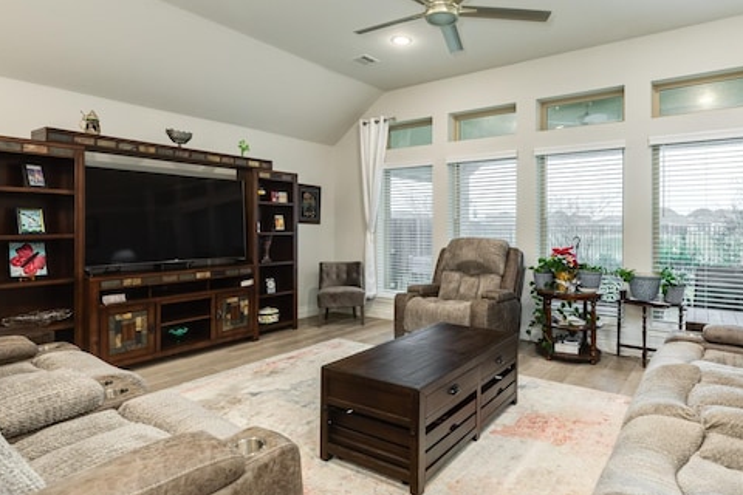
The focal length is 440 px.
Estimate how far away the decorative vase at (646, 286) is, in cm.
377.7
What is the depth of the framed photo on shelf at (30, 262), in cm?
341.8
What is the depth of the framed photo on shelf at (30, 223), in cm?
339.6
